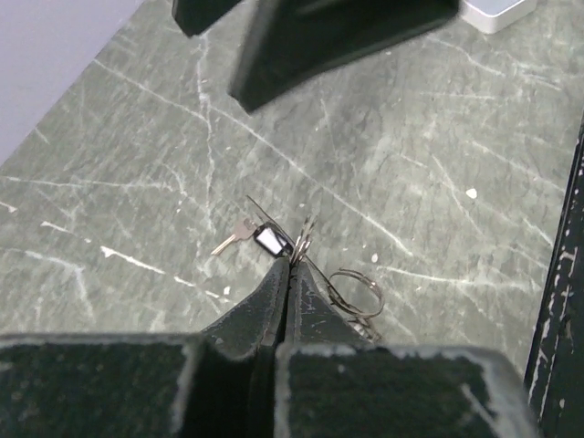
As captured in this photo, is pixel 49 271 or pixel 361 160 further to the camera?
pixel 49 271

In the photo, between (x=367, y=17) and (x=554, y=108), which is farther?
(x=554, y=108)

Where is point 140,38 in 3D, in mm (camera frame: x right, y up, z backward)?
(-247, 296, -655)

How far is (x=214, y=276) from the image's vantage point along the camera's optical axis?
390 millimetres

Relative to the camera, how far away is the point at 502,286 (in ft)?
0.996

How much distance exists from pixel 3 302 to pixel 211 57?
0.408 m

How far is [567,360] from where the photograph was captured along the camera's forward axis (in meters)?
0.266

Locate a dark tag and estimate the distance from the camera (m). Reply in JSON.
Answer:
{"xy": [270, 239], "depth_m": 0.387}

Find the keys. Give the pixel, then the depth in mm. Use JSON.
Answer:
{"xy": [237, 235], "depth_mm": 404}

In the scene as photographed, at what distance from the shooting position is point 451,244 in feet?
1.090

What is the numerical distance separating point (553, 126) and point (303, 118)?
0.254 metres

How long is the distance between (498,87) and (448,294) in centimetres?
23.1

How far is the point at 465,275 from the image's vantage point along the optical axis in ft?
1.037

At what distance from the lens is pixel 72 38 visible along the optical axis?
63.9cm

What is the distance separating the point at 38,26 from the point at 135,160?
286 millimetres

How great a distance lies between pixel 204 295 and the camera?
0.382 metres

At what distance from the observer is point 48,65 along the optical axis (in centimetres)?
62.0

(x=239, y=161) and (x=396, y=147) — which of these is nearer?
(x=396, y=147)

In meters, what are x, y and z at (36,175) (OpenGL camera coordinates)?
(-0.352, 0.060, -0.557)
